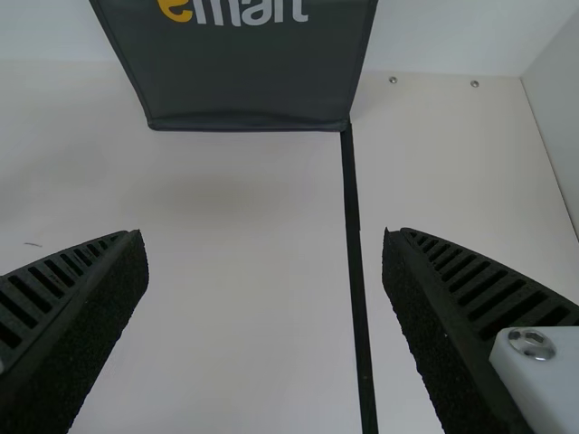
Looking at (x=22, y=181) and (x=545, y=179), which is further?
(x=545, y=179)

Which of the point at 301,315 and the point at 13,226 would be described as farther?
the point at 13,226

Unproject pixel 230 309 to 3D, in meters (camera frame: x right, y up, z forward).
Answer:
(-0.071, -0.110, 0.421)

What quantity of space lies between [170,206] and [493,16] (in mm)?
534

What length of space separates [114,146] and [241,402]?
38.6 centimetres

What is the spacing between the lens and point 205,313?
417 mm

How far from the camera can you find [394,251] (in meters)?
0.10

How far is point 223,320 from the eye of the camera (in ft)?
1.36

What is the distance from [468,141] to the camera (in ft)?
1.79

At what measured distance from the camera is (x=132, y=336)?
1.321 feet

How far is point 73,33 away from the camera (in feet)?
1.75

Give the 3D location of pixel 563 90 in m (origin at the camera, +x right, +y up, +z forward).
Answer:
(0.402, 0.186, 0.518)

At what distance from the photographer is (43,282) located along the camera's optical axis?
84 millimetres

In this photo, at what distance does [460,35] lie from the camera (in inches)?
21.21

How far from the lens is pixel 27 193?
473 mm

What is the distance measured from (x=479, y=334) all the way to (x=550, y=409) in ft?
0.06

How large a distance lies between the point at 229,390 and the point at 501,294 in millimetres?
368

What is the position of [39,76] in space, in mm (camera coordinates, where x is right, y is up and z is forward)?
(-399, 223, 559)

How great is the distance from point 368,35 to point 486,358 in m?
0.40

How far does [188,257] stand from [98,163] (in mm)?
198

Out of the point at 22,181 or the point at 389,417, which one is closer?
the point at 389,417

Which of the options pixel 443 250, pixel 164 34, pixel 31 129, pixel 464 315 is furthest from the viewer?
pixel 31 129

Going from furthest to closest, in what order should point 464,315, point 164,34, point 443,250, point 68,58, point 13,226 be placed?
point 68,58, point 13,226, point 164,34, point 443,250, point 464,315
